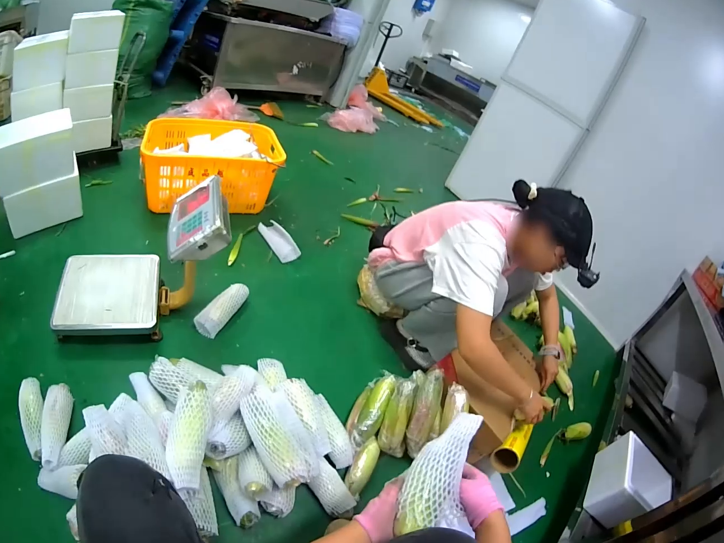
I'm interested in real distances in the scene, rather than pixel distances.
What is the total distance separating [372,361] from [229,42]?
2.53 metres

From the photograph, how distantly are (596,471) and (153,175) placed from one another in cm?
194.1

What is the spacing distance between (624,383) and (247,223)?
1.99 meters

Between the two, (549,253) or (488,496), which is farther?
(549,253)

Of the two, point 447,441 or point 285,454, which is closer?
point 447,441

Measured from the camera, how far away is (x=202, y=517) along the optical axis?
1.697 ft

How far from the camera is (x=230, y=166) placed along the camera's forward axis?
4.049 feet

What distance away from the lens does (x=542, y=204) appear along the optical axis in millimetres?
831

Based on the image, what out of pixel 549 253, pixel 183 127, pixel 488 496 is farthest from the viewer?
pixel 183 127

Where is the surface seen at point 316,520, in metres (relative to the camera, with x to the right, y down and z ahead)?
(-0.102, 0.586, 0.650)

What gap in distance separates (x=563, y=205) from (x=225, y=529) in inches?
45.57

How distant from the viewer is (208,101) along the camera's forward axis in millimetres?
2032

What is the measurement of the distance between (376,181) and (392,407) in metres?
1.75

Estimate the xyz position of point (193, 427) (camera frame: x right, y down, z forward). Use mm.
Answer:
(-316, 294, 544)

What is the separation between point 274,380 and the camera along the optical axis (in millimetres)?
857

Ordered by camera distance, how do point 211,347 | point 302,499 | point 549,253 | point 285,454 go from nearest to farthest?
point 285,454, point 302,499, point 549,253, point 211,347

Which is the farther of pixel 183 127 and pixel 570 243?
pixel 183 127

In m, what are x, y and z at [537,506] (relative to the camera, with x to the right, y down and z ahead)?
(0.597, 0.773, 0.838)

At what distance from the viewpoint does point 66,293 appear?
27.62 inches

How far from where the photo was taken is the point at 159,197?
1.21 metres

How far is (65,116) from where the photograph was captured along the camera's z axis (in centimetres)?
79.7

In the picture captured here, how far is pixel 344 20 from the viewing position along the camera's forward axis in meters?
2.58

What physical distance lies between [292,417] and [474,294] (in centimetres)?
52.3
